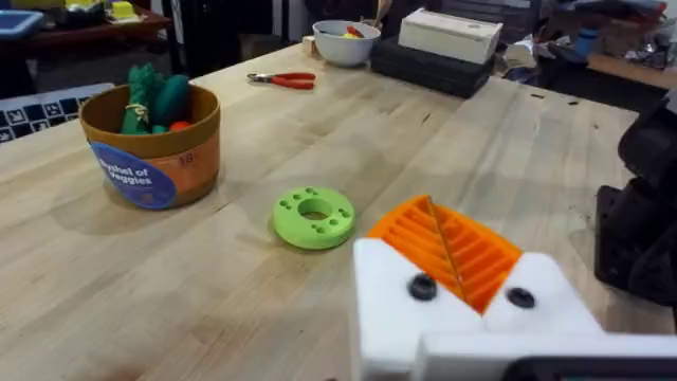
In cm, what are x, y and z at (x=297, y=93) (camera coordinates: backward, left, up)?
(-72.1, 7.1, 18.9)

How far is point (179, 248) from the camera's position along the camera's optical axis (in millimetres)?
381

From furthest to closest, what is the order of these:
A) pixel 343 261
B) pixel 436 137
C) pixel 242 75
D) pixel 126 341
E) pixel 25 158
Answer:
pixel 242 75
pixel 436 137
pixel 25 158
pixel 343 261
pixel 126 341

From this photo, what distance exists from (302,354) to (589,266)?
324 millimetres

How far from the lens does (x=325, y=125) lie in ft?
2.050

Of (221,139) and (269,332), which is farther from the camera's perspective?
(221,139)

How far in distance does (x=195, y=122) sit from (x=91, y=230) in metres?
0.170

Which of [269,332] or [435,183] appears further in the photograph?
[435,183]

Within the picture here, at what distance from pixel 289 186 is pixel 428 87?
1.514ft

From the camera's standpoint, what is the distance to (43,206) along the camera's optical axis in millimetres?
413

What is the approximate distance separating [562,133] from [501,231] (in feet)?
1.133

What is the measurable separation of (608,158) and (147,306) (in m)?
0.685

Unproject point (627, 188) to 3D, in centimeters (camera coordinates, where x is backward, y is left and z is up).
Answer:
(-42.1, -32.0, 0.6)

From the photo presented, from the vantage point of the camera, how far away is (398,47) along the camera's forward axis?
2.697 ft

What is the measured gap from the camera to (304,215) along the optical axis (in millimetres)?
432

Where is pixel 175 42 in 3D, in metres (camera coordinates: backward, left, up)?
(-2.611, 1.088, 1.027)

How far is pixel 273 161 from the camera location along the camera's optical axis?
52.6 centimetres

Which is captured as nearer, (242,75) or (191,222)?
(191,222)

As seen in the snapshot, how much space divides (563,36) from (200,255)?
1870mm

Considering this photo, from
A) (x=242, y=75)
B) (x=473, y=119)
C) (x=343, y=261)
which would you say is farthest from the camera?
(x=242, y=75)

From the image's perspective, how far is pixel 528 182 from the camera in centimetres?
53.9

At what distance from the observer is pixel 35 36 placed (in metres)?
1.156

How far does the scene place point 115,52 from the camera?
340.7 centimetres
